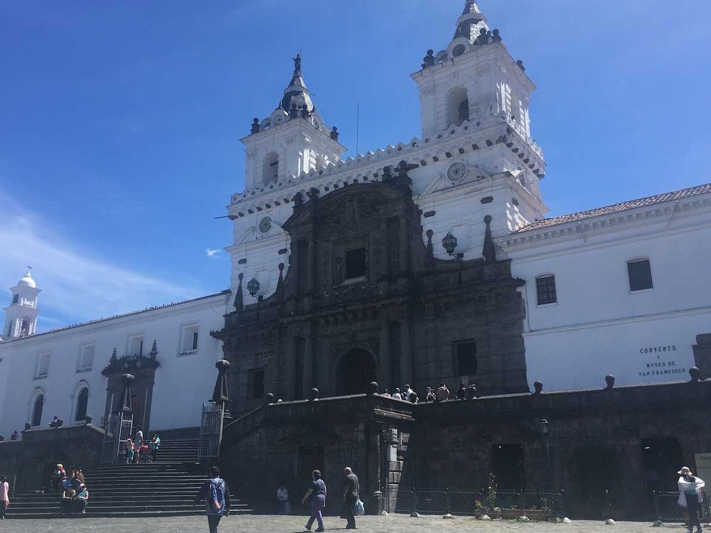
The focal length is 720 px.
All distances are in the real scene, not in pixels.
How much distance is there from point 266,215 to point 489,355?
16552mm

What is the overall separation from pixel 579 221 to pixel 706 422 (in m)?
10.2

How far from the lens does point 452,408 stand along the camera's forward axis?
26.6 metres

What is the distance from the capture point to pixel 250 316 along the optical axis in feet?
129

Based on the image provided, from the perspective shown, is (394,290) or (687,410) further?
(394,290)

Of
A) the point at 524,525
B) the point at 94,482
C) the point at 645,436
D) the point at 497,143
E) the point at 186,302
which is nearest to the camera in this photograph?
the point at 524,525

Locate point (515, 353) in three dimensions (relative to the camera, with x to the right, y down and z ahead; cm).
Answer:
(669, 366, 3014)

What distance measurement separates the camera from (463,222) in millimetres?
33534

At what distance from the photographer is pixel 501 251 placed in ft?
105

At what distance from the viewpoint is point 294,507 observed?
2581 cm

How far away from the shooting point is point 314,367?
35645 mm

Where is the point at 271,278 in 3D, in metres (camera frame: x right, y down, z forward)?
(-4.61, 0.67, 39.74)

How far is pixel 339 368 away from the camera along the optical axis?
35.2 m

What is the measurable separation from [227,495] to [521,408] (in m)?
13.4

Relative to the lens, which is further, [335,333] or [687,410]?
[335,333]

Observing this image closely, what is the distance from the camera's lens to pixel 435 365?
32.1 meters

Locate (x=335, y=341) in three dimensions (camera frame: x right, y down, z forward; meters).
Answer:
(-1.01, 3.69, 35.53)

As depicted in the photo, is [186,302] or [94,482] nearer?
[94,482]

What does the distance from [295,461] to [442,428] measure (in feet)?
18.2

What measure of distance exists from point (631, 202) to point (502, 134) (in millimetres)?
6526

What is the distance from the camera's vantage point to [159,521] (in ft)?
70.8

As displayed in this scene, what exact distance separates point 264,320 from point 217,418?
9755 millimetres

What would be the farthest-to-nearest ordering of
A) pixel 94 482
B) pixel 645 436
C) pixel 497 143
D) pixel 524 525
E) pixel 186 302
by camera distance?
pixel 186 302 → pixel 497 143 → pixel 94 482 → pixel 645 436 → pixel 524 525
